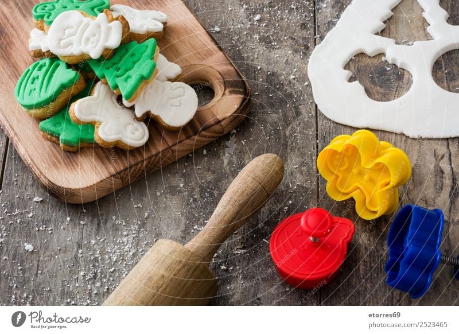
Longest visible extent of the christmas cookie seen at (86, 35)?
6.5 cm.
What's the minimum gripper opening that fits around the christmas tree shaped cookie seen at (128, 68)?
5.0 cm.
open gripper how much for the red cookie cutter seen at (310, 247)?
5.7 cm.
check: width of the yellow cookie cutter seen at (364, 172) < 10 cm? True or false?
True.
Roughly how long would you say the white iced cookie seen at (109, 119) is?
6.1 cm.
